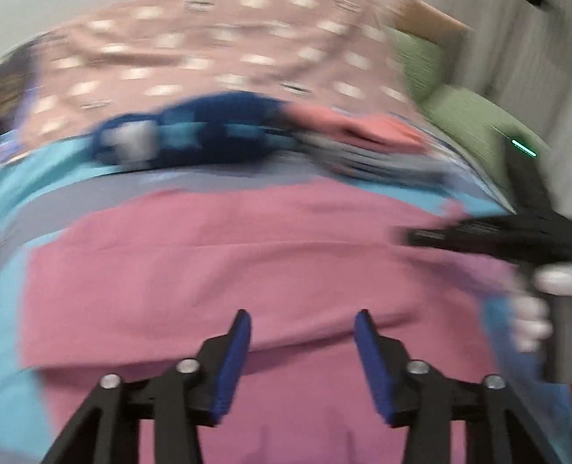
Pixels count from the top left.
How much is the distance from pixel (464, 43) to pixel (524, 313)?
A: 227 cm
B: 149 cm
Answer: B
Estimate the camera's range to pixel (524, 184).
A: 22 cm
B: 35 cm
C: 14 cm
Answer: C
How much farther away does pixel (154, 42) sit than pixel (524, 313)?
A: 94 cm
B: 54 cm
Answer: B
In this image, which is closer: pixel (326, 213) or pixel (181, 97)?
A: pixel (181, 97)
B: pixel (326, 213)
Answer: B
